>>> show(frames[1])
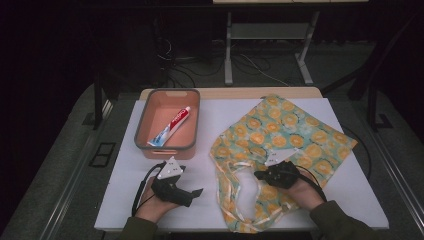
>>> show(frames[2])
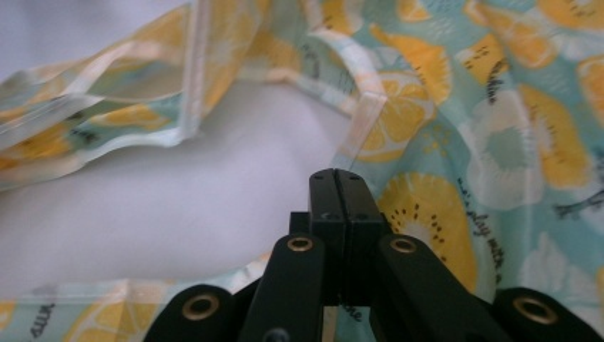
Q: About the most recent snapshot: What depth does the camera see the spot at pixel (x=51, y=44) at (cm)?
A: 16.7 centimetres
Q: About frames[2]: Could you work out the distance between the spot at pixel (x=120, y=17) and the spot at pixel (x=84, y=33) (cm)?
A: 2.1 centimetres
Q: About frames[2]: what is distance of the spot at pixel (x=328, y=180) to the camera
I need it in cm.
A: 10.7 centimetres
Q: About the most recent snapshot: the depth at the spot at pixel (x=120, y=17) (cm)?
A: 17.6 centimetres
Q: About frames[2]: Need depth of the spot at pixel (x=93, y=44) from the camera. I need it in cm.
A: 16.6 centimetres
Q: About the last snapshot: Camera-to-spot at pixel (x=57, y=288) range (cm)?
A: 9.8 centimetres
